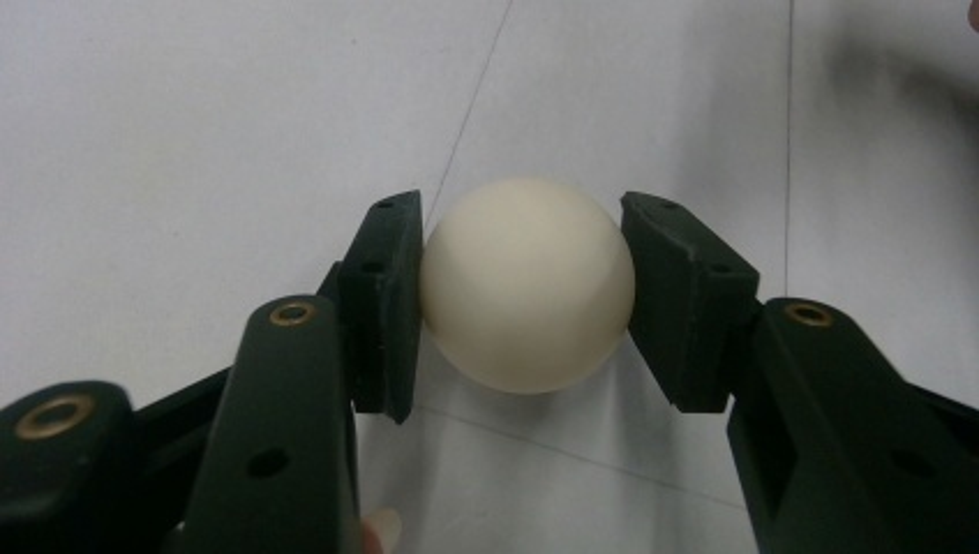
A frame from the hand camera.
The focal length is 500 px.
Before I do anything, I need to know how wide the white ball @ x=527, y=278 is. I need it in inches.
roughly 1.5 in
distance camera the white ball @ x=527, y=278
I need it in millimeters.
roughly 79 mm
